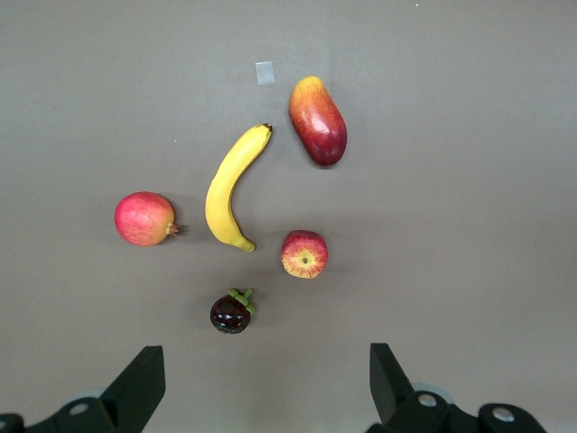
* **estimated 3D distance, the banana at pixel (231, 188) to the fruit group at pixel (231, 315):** 18.7cm
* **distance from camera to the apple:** 48.8cm
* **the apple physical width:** 6.5cm
